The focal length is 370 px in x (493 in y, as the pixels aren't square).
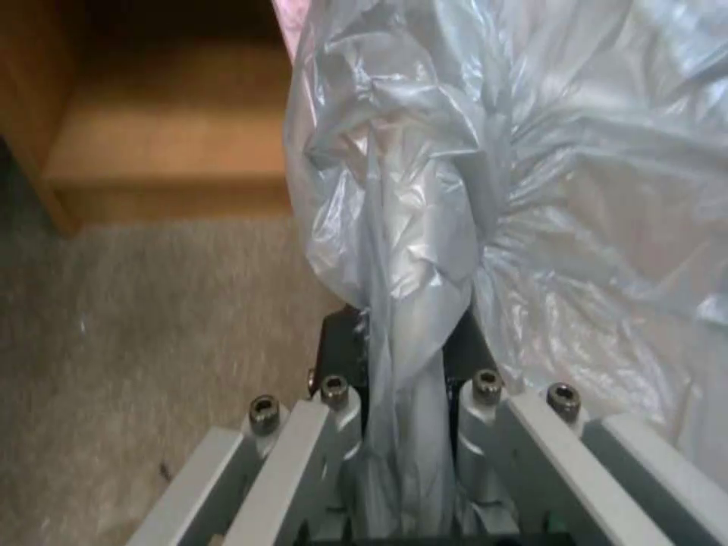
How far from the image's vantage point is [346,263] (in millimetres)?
122
